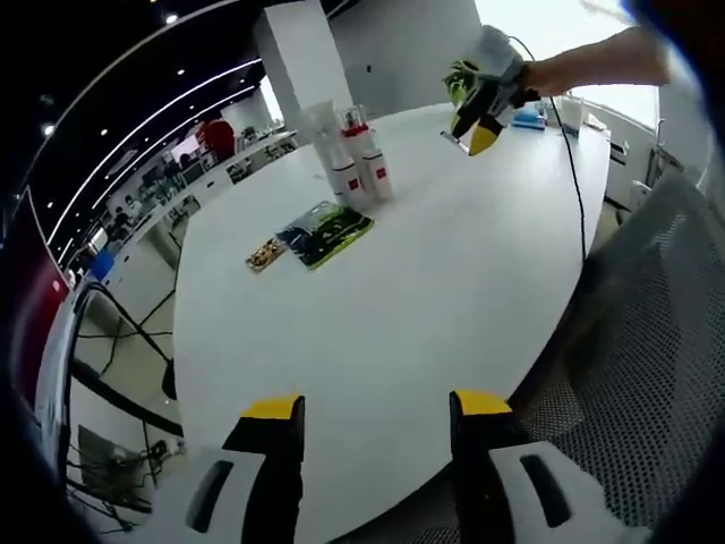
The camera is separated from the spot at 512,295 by 19.9cm.
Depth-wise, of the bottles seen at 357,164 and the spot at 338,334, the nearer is the spot at 338,334.
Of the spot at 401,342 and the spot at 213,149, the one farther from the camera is the spot at 213,149.
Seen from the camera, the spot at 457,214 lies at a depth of 30.1cm.
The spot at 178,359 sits 23.6cm from the camera.
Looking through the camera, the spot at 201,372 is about 21.6cm away.
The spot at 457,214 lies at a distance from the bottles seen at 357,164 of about 16.3cm.
